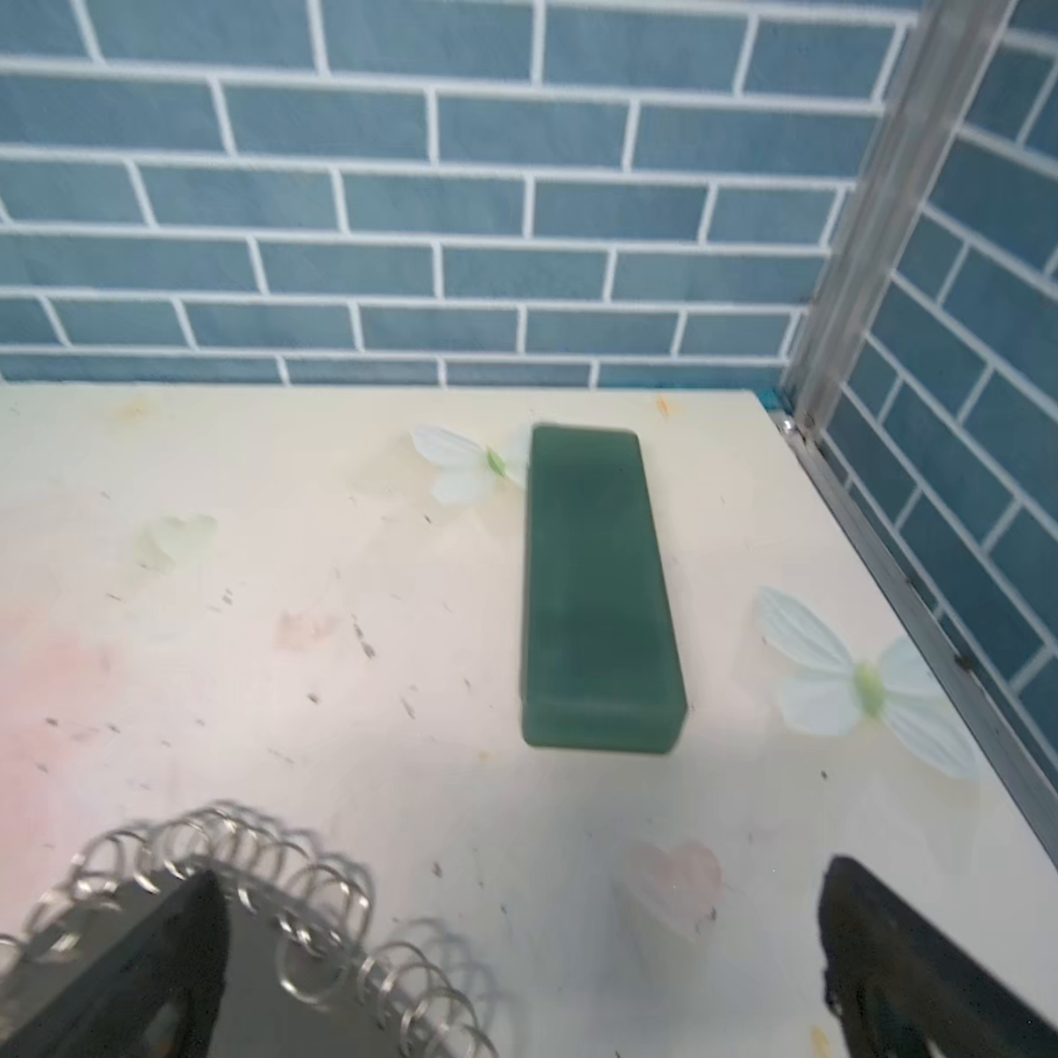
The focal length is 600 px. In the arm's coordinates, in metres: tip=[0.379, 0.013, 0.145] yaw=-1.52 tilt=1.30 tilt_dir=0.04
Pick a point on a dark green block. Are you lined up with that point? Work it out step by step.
Dark green block: pixel (602, 666)
Where the gripper would land if lowered vertically: below the image
Gap right in the image ≈ 0.044 m
Gap up in the image ≈ 0.123 m
Image right, in the arm's axes = (cos(yaw), sin(yaw)) = (cos(-1.52), sin(-1.52)) = (0.051, -0.999)
Image up, in the arm's axes = (-sin(yaw), cos(yaw)) = (0.999, 0.051)
Move = gap right × image right + gap up × image up = 0.044 × (0.051, -0.999) + 0.123 × (0.999, 0.051) = (0.125, -0.038) m
Goal = tip + move = (0.379, 0.013) + (0.125, -0.038) = (0.504, -0.025) m
Distance to move = √(0.125² + (-0.038)²) = 0.131 m
Lined up (within 0.02 m)? 0.131 ≥ 0.02, so no
